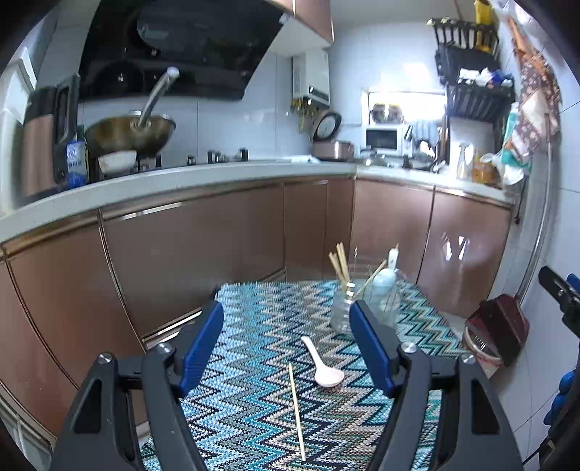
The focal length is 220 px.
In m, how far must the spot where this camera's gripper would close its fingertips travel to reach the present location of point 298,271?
0.81

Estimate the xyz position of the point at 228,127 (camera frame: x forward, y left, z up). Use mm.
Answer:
(1104, 334, 660)

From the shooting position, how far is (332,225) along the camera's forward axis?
1079mm

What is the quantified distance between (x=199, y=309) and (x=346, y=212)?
0.90 m

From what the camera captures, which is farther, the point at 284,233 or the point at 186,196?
the point at 284,233

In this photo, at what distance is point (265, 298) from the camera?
578 mm

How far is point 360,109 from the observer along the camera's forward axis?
1.50 meters

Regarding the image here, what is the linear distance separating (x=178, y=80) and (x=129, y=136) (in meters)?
0.53

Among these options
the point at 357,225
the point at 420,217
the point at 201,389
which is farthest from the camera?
the point at 357,225

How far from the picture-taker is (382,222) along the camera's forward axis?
113.8 centimetres

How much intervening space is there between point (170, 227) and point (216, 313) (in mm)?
433

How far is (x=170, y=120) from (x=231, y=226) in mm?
397

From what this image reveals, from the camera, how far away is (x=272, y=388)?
322 millimetres

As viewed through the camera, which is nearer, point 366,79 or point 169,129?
point 169,129

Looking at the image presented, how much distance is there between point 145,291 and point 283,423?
412mm

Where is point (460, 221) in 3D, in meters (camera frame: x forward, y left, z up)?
(0.848, -0.855, 0.110)

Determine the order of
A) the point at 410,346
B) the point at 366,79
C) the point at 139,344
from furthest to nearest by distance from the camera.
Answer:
the point at 366,79
the point at 139,344
the point at 410,346

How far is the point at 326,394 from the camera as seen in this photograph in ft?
1.01

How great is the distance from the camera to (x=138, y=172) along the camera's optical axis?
1.629 ft

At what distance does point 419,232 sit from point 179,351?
46.91 inches

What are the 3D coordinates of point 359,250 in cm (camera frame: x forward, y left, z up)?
(127.9, -42.7, -3.6)

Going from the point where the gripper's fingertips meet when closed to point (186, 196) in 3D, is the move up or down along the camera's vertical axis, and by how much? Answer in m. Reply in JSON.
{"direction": "up", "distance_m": 0.147}

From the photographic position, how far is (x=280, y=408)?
0.28 metres

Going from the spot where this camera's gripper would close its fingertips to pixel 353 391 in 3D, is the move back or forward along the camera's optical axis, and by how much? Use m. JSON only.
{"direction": "forward", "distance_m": 0.176}

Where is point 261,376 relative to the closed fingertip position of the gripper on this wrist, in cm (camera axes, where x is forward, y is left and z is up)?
(21.5, 4.5, -20.2)

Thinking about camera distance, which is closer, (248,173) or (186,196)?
(186,196)

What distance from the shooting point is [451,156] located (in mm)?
1163
